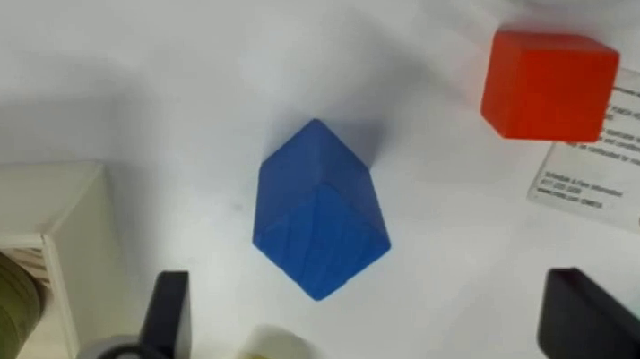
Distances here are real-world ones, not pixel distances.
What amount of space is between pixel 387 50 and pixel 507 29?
0.131ft

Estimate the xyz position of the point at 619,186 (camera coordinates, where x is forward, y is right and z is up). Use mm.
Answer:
(256, 109, -3)

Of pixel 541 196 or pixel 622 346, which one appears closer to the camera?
pixel 622 346

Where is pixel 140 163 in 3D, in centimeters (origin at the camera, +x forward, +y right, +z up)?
(24.9, -7.0, 0.6)

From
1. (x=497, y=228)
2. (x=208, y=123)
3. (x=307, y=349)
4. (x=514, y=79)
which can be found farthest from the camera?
(x=307, y=349)

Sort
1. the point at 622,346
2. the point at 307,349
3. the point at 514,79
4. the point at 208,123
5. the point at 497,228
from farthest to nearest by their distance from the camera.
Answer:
1. the point at 307,349
2. the point at 497,228
3. the point at 208,123
4. the point at 514,79
5. the point at 622,346

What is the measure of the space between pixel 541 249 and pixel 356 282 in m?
0.073

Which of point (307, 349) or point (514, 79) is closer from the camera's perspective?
point (514, 79)

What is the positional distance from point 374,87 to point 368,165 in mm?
30

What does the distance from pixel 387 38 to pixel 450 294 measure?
0.359 ft

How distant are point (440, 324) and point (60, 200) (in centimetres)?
16.3

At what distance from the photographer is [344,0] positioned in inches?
8.91

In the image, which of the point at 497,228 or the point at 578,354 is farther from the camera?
the point at 497,228

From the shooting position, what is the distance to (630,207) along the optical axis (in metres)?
0.260

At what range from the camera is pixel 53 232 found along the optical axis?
19.8cm

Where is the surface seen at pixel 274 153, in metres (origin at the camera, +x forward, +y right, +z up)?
(0.246, -0.017, 0.010)

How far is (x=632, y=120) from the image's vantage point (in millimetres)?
246

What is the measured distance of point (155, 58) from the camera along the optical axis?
0.762 feet

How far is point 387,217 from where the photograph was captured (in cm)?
26.0

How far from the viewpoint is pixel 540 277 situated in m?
0.273

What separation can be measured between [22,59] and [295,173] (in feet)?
0.361

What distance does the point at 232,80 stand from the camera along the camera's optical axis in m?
0.236

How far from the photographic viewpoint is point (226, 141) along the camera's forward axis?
24.6cm
